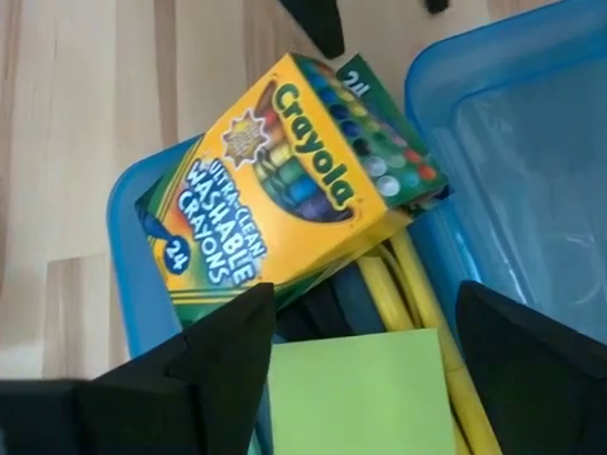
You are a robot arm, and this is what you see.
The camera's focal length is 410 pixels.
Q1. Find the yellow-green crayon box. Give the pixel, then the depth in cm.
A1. x=280, y=177, 14.9cm

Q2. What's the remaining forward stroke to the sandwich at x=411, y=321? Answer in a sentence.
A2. No sandwich in view, so I can't say.

